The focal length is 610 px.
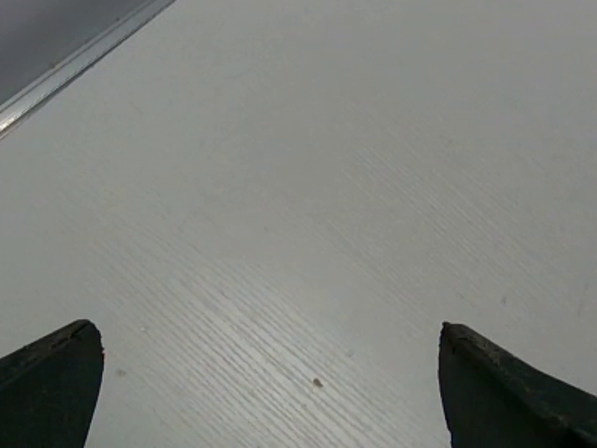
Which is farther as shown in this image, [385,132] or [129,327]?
[385,132]

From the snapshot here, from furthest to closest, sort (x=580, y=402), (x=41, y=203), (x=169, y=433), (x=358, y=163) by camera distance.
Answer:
1. (x=358, y=163)
2. (x=41, y=203)
3. (x=169, y=433)
4. (x=580, y=402)

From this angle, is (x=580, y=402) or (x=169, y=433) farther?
(x=169, y=433)

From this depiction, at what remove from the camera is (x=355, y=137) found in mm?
451

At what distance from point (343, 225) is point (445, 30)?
20.1 centimetres

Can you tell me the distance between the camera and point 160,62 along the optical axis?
0.432 m

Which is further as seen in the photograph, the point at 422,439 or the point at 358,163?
the point at 358,163

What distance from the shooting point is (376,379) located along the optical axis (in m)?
0.390

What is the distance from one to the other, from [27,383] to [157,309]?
0.269m

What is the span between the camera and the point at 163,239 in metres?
0.387

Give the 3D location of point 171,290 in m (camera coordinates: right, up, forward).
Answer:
(-0.079, -0.042, 0.377)

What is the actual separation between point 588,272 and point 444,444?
181 mm

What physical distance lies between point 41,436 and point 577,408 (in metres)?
0.093

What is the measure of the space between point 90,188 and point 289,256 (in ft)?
0.442

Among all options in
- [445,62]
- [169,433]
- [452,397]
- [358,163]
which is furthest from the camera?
[445,62]

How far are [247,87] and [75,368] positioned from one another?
339 mm

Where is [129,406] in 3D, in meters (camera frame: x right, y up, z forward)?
(-0.099, -0.107, 0.347)

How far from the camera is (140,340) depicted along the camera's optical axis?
361mm

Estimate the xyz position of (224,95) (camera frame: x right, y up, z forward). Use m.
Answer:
(-0.052, 0.090, 0.436)

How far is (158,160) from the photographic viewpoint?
0.406 meters

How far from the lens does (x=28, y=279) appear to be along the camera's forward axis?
358 millimetres

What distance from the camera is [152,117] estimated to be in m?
0.416

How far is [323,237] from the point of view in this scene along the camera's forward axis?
1.365 feet
